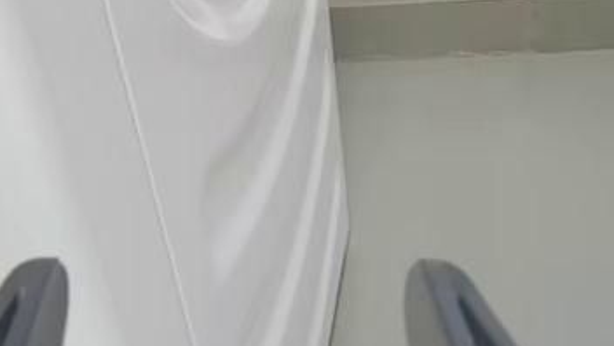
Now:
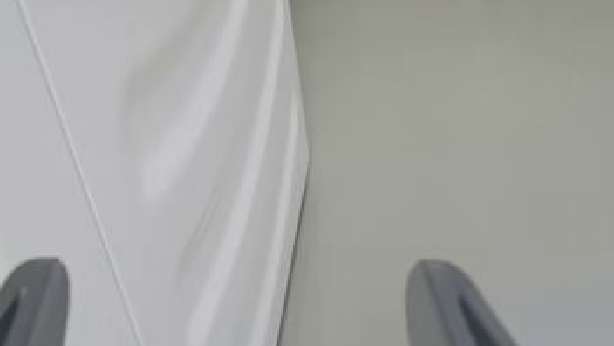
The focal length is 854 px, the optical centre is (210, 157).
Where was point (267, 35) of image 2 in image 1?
[316, 114]
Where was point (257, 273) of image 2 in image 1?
[301, 338]
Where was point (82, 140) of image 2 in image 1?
[170, 223]
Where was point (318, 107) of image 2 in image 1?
[357, 176]
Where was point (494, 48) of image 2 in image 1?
[528, 124]
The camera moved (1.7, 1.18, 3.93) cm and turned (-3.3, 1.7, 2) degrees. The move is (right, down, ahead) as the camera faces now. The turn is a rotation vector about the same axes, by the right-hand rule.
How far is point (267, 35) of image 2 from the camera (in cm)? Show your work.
In image 1: (316, 114)
Lens distortion: small
With the camera's turn undone = (316, 114) rotated by (3.3, -1.7, -2) degrees = (288, 61)
Disparity in y = 61 - 35 = 26 px
Pixels from centre = 61 - 157 = -96 px
Depth = (focal length × move down - pixels from centre × move ahead) / disparity = (854 × 1.18 - (-96) × 3.93) / 26 = (1007.72 - (-377.28)) / 26 = 1385 / 26 = 53.3 cm
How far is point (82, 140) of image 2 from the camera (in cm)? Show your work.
In image 1: (170, 223)
Lens distortion: small
With the camera's turn undone = (170, 223) rotated by (3.3, -1.7, -2) degrees = (146, 176)
Disparity in x = 146 - 82 = 64 px
Pixels from centre = 146 - 210 = -64 px
Depth = (focal length × move right - pixels from centre × move ahead) / disparity = (854 × 1.7 - (-64) × 3.93) / 64 = (1451.8 - (-251.52)) / 64 = 1703.32 / 64 = 26.6 cm
